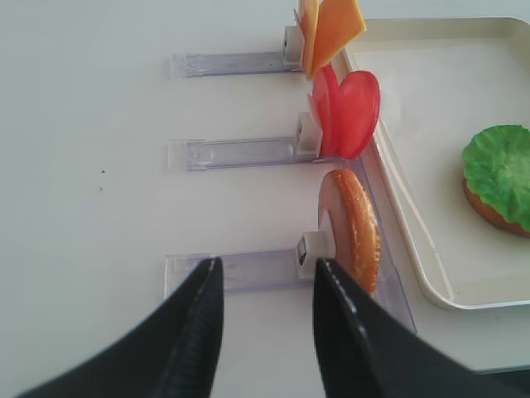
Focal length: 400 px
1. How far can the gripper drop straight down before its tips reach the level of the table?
196 mm.
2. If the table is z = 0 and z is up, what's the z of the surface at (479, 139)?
22 mm.
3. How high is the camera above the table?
310 mm.
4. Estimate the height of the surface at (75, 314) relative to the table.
0 mm.
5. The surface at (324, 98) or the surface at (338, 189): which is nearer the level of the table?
The surface at (324, 98).
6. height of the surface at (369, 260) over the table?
85 mm.
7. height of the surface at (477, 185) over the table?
21 mm.
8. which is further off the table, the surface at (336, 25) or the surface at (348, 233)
The surface at (348, 233).
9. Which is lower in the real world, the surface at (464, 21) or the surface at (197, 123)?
The surface at (197, 123).
